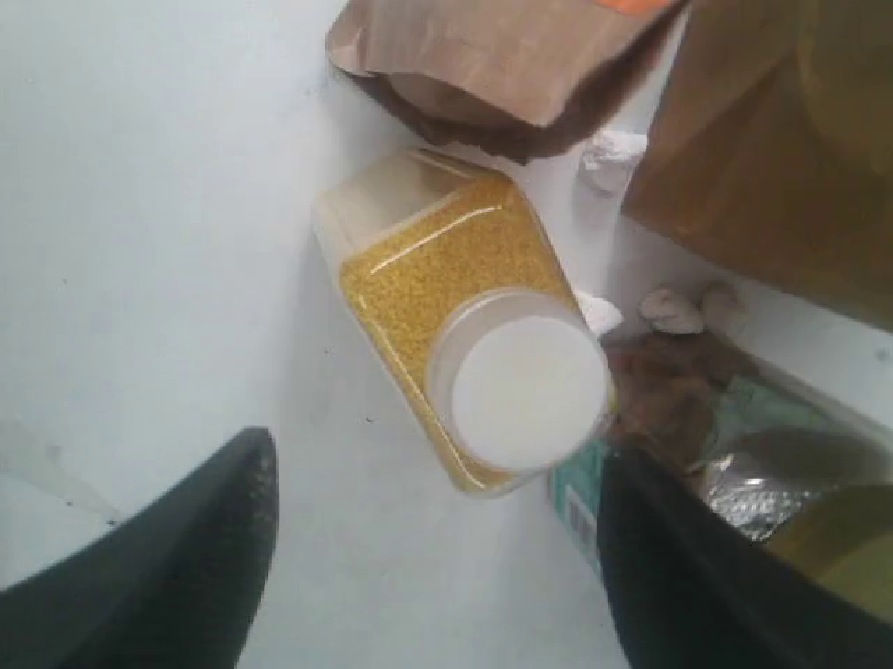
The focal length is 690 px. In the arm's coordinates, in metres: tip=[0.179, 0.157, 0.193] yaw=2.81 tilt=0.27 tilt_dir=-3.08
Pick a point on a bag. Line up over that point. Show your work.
Bag: at (780, 154)
Where the gripper would land: (384, 376)
Gap right in the image: about 0.146 m
Gap up in the image: about 0.055 m
Image right, in the arm's axes = (cos(yaw), sin(yaw)) = (cos(2.81), sin(2.81)) = (-0.946, 0.326)
Image up, in the arm's axes = (-sin(yaw), cos(yaw)) = (-0.326, -0.946)
Move = gap right * image right + gap up * image up = 0.146 * (-0.946, 0.326) + 0.055 * (-0.326, -0.946) = (-0.156, -0.004) m
New position = tip + move = (0.179, 0.157) + (-0.156, -0.004) = (0.023, 0.153) m
Distance to move = sqrt((-0.156)^2 + (-0.004)^2) = 0.156 m
Lined up already (within 0.02 m)? 0.156 >= 0.02, so no
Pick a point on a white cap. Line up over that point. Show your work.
White cap: at (528, 389)
Where the gripper would land: (384, 376)
Gap right in the image: about 0.027 m
Gap up in the image: about 0.006 m
Image right, in the arm's axes = (cos(yaw), sin(yaw)) = (cos(2.81), sin(2.81)) = (-0.946, 0.326)
Image up, in the arm's axes = (-sin(yaw), cos(yaw)) = (-0.326, -0.946)
Move = gap right * image right + gap up * image up = 0.027 * (-0.946, 0.326) + 0.006 * (-0.326, -0.946) = (-0.027, 0.003) m
New position = tip + move = (0.179, 0.157) + (-0.027, 0.003) = (0.152, 0.160) m
Distance to move = sqrt((-0.027)^2 + 0.003^2) = 0.027 m
Lined up already (within 0.02 m)? 0.027 >= 0.02, so no
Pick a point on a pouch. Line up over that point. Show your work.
Pouch: at (489, 68)
Where the gripper would land: (384, 376)
Gap right in the image: about 0.022 m
Gap up in the image: about 0.073 m
Image right, in the arm's axes = (cos(yaw), sin(yaw)) = (cos(2.81), sin(2.81)) = (-0.946, 0.326)
Image up, in the arm's axes = (-sin(yaw), cos(yaw)) = (-0.326, -0.946)
Move = gap right * image right + gap up * image up = 0.022 * (-0.946, 0.326) + 0.073 * (-0.326, -0.946) = (-0.045, -0.062) m
New position = tip + move = (0.179, 0.157) + (-0.045, -0.062) = (0.134, 0.095) m
Distance to move = sqrt((-0.045)^2 + (-0.062)^2) = 0.077 m
Lined up already (within 0.02 m)? 0.077 >= 0.02, so no
